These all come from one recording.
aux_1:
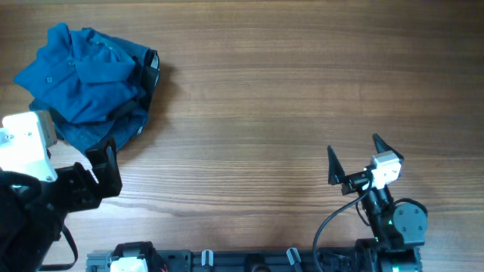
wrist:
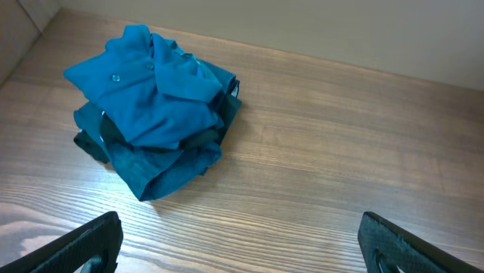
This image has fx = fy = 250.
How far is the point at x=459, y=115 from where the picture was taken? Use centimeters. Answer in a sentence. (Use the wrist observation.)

The distance from the camera to the point at x=459, y=115 is 73.3 cm.

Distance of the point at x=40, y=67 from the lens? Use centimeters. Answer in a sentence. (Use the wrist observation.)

Seen from the camera, the point at x=40, y=67 lies at a depth of 61.6 cm.

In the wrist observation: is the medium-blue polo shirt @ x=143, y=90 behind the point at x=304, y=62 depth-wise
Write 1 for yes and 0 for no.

0

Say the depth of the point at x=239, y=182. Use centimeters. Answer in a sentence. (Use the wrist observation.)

The depth of the point at x=239, y=182 is 54.6 cm.

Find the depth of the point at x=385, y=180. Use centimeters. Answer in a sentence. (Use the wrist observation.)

From where the picture was taken, the point at x=385, y=180 is about 59.7 cm away.

